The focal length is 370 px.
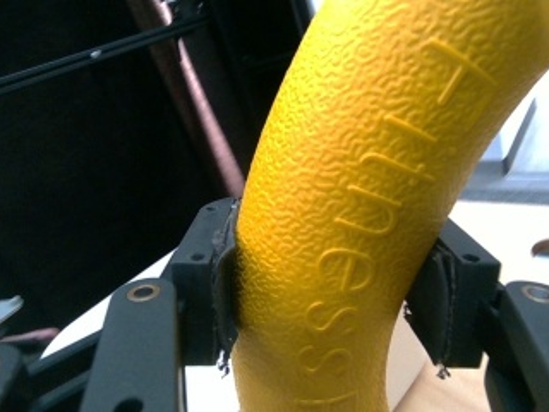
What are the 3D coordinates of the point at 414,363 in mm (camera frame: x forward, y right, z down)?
(301, 114, 129)

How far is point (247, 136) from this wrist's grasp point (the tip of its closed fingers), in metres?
1.593

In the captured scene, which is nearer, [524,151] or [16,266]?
[16,266]

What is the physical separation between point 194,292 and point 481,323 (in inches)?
2.15

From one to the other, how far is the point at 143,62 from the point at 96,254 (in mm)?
693

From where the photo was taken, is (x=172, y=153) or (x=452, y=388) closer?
(x=452, y=388)

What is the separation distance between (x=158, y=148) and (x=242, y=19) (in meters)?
0.586

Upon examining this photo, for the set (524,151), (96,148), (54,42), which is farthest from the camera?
(524,151)

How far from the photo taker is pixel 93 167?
1250 mm

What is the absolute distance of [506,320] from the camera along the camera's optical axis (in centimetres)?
6.3

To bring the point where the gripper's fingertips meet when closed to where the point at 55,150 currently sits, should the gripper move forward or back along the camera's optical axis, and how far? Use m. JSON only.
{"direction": "forward", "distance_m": 1.052}

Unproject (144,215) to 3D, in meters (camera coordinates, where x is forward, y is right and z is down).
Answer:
(1.401, -0.481, 0.035)

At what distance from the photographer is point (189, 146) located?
1.512 meters

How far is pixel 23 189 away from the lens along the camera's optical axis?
112.2 centimetres

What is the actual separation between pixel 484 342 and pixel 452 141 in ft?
0.128

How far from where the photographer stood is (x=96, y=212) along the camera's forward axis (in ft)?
4.186

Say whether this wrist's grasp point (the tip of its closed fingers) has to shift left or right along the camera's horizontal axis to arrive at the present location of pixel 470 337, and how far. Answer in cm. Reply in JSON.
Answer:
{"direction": "right", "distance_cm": 2.6}

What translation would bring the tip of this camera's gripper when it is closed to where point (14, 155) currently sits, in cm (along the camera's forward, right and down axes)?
(98.2, -76.3, -15.3)

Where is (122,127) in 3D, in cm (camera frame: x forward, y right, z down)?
(130.1, -52.3, -27.0)

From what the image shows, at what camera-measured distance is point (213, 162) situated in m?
1.594

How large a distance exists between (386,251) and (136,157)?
4.580ft

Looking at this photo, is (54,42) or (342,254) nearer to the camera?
(342,254)

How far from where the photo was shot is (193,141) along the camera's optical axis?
1515 millimetres

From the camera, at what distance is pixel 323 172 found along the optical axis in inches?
2.50

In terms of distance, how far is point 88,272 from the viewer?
1.280 metres

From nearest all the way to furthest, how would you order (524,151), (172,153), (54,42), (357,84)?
(357,84)
(54,42)
(172,153)
(524,151)

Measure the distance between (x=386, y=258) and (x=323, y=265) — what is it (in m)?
0.012
